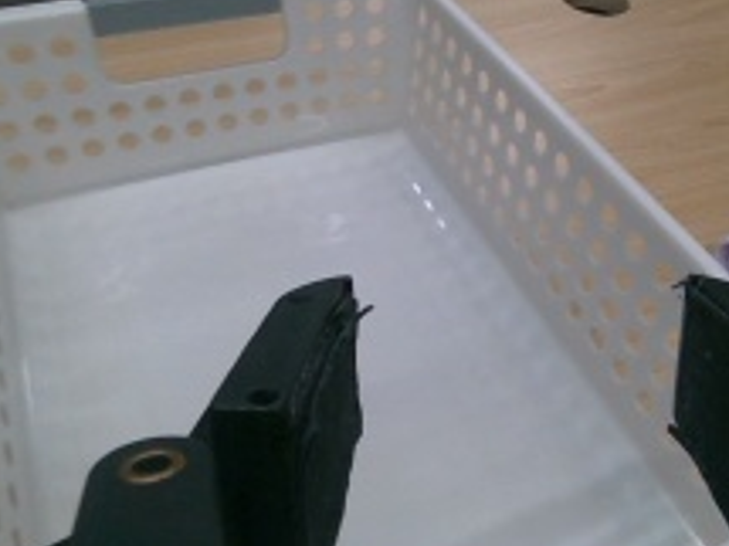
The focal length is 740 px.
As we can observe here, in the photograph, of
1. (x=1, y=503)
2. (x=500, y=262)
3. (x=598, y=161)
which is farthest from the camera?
(x=500, y=262)

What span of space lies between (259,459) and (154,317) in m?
0.236

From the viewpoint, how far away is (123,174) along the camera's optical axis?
35.2 cm

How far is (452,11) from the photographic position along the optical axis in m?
0.312

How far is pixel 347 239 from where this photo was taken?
1.081 feet

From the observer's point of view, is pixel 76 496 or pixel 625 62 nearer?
pixel 76 496

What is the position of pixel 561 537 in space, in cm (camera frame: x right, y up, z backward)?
(6.4, -8.6, -23.0)

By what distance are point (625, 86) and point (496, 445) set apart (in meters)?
0.270

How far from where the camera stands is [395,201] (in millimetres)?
348

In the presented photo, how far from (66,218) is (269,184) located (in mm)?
89

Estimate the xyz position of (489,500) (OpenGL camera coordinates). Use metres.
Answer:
(0.042, -0.076, -0.240)

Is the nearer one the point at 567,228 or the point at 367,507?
the point at 367,507

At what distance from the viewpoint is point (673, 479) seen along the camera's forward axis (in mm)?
235

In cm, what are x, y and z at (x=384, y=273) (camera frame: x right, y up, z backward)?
(1.0, 0.0, -31.5)

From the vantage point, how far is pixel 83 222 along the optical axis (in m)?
0.337

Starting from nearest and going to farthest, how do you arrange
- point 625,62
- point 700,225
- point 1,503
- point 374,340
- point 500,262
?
point 1,503 → point 374,340 → point 500,262 → point 700,225 → point 625,62

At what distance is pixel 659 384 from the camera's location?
0.232 meters

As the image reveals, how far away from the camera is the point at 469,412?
264 mm

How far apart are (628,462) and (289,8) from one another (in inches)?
9.34

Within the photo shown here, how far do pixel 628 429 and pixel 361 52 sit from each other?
0.213 meters

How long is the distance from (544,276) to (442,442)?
7.8 centimetres

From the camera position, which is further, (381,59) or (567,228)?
(381,59)

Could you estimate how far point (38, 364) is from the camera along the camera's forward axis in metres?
0.283
